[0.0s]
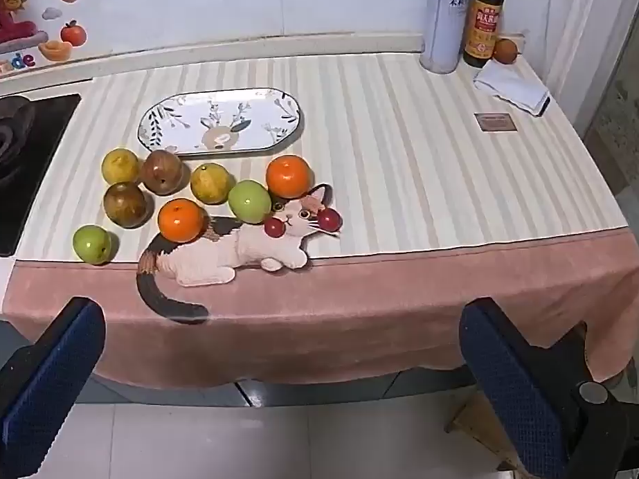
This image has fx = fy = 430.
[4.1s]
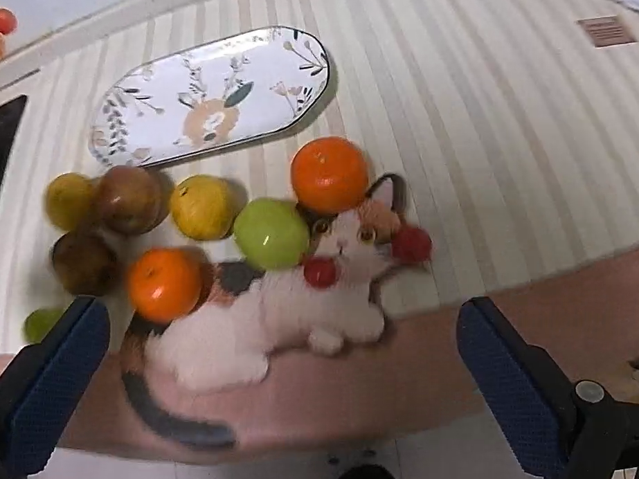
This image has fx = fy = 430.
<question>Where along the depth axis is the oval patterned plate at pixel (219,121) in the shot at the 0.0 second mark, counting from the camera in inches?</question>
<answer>Estimated at 29.2 inches.</answer>
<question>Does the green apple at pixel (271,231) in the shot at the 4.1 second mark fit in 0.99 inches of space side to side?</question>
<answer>no</answer>
